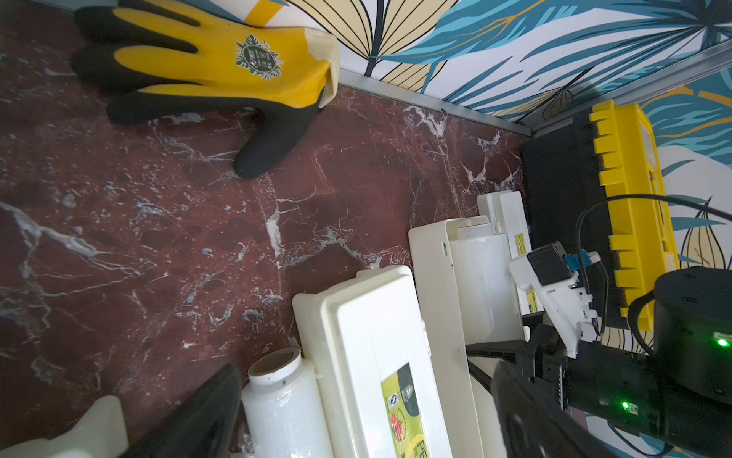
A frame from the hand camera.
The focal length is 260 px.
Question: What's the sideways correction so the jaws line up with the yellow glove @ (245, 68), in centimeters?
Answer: Left 10.5cm

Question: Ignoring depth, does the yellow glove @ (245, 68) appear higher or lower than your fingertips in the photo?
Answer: Higher

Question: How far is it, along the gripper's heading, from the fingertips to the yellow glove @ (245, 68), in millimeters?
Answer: ~198mm

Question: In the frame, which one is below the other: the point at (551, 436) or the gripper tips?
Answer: The point at (551, 436)

